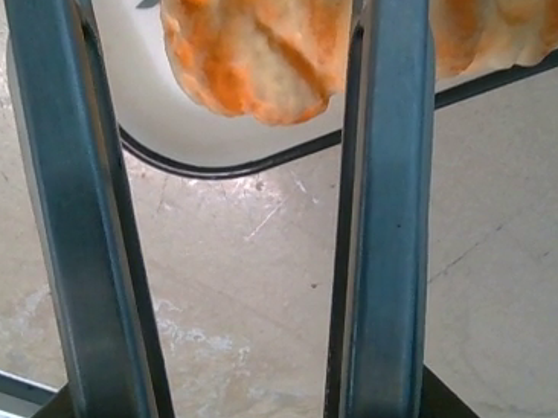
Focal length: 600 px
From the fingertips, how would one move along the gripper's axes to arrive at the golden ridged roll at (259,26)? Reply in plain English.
Should be 1 millimetre to the right, 34 millimetres up and 90 millimetres forward.

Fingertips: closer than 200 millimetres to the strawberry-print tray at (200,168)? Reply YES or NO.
YES.

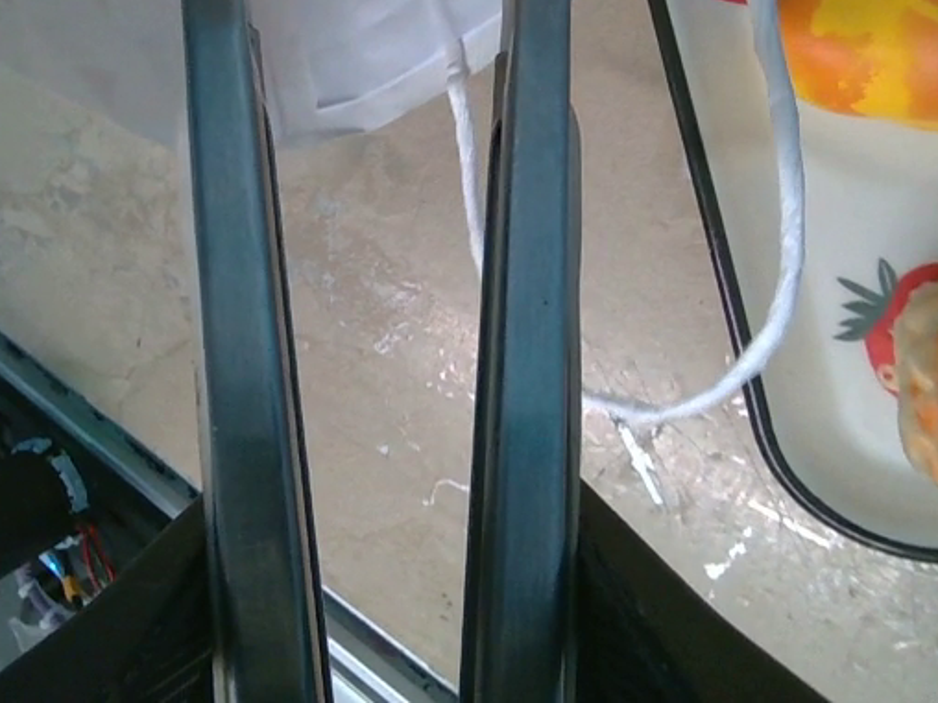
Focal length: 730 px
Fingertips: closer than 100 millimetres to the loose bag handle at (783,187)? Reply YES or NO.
NO.

